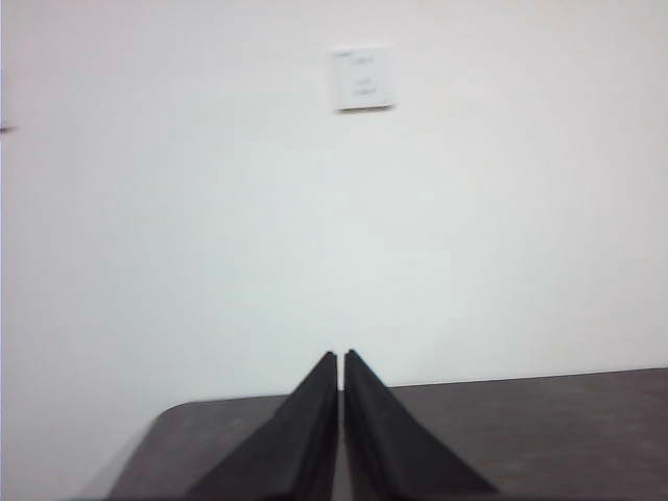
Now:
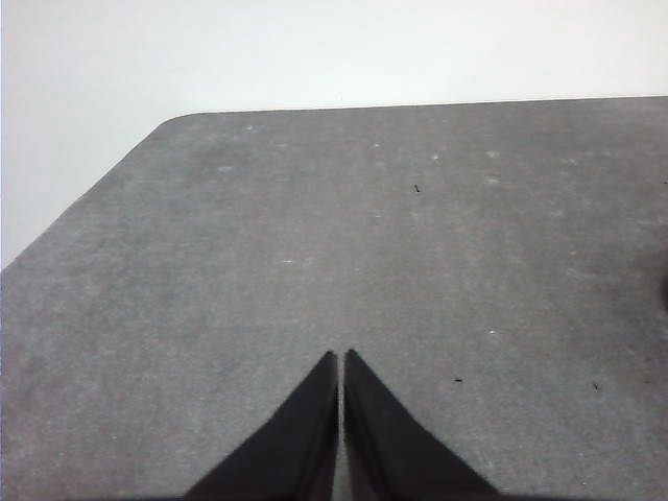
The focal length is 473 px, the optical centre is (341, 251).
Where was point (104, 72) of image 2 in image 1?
[100, 378]
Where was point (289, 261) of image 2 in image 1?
out of view
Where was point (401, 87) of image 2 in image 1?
hidden
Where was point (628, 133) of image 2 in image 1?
[550, 425]
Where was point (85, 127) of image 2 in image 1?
[73, 425]
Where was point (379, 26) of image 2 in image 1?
[338, 332]
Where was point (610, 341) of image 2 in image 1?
out of view
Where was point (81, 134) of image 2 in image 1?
[69, 431]
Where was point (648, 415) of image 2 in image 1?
out of view
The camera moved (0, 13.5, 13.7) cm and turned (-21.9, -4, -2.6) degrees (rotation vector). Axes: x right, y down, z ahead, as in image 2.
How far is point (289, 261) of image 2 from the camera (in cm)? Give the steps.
Match in image 1: out of view, so can't triangulate
Estimated depth ~ 37.2 cm
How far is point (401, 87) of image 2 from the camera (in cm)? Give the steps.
Match in image 1: hidden, so can't triangulate
Estimated depth ~ 67.5 cm
